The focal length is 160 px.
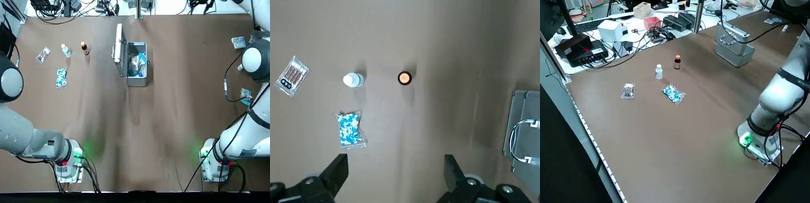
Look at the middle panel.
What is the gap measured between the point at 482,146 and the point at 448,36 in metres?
0.418

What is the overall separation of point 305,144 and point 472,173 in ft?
2.129

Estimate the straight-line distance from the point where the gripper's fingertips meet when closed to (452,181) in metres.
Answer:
0.059

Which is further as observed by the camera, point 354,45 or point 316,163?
point 316,163

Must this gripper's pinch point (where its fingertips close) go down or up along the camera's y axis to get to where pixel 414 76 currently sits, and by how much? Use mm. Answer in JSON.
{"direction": "up", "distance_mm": 147}

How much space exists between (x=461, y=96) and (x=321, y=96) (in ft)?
1.677

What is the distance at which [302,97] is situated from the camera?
601 millimetres

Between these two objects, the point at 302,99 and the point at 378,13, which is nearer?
the point at 378,13

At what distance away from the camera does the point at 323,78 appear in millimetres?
591

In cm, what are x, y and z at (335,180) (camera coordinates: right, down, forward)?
(-5.1, 5.6, 11.8)

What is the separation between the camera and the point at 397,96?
0.594 m

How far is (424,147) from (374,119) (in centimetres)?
21.1

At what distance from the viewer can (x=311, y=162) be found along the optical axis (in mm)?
631

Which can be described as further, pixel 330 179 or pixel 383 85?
pixel 383 85

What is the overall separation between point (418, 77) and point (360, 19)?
0.922 ft

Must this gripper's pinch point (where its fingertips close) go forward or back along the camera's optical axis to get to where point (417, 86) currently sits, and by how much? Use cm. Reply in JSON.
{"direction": "forward", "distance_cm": 43.2}

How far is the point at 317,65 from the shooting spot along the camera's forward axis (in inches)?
23.05

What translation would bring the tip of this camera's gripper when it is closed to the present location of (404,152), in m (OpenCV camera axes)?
(0.003, 0.133, 0.463)

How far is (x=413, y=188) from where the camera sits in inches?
25.07

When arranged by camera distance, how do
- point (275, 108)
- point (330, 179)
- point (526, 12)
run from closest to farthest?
1. point (330, 179)
2. point (526, 12)
3. point (275, 108)

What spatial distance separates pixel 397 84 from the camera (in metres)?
0.589

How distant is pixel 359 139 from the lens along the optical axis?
613 mm

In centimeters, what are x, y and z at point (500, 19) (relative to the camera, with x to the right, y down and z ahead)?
(32.4, -28.6, 55.5)

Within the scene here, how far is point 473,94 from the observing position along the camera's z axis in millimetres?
588

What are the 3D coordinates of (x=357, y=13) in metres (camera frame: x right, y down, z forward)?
(-0.168, -0.312, 0.560)

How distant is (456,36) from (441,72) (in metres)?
0.132

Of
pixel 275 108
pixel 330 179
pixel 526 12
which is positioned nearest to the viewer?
pixel 330 179
